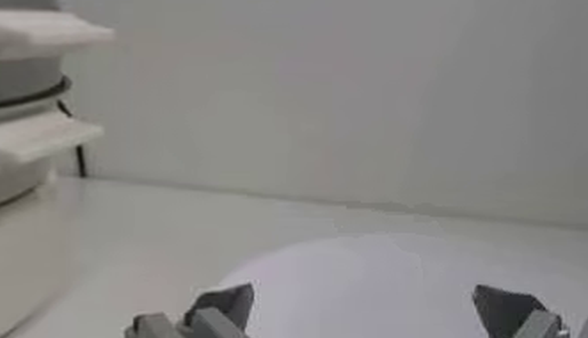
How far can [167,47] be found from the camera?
0.64 m

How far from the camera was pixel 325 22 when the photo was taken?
607mm

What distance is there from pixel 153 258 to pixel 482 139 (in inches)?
13.98

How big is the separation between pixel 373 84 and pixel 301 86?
7.8 centimetres

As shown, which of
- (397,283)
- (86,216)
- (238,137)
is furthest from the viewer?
(238,137)

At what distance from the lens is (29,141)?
32.3 centimetres

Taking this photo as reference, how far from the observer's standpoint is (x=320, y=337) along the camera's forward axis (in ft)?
1.25

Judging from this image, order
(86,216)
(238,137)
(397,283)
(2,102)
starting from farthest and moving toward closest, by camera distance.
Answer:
(238,137)
(86,216)
(397,283)
(2,102)

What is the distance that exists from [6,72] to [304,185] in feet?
1.24

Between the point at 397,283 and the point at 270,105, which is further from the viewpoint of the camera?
the point at 270,105

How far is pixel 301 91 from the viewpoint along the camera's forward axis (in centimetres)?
63.0

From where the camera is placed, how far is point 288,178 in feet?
2.16

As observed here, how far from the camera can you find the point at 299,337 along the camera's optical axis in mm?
377

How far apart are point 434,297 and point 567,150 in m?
0.27

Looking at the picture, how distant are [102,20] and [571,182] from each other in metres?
0.54

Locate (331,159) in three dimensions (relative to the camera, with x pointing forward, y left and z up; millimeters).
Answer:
(645, -43, 11)

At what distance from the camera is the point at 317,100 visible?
62.9 cm

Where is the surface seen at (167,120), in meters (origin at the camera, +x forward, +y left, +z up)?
(0.663, 0.139, 0.055)

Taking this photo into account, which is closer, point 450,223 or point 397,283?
point 397,283

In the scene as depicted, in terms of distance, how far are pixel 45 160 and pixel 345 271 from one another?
22.5 centimetres

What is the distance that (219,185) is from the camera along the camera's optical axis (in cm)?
67.2

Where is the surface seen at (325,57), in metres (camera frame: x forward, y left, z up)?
(0.616, -0.035, 0.118)

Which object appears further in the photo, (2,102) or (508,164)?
(508,164)
